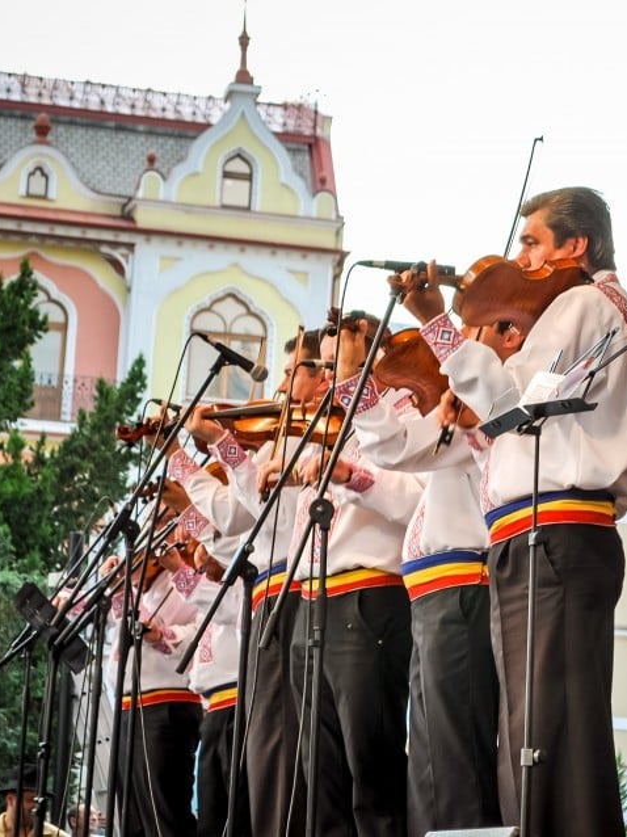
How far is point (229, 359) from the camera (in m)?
6.000
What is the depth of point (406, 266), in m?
4.625
